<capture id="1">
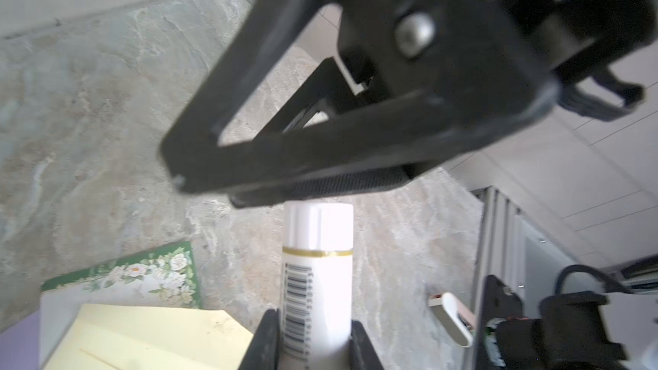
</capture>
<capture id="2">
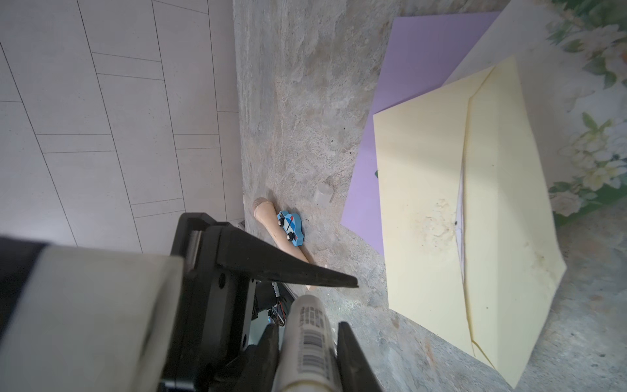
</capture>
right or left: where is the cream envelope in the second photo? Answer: right
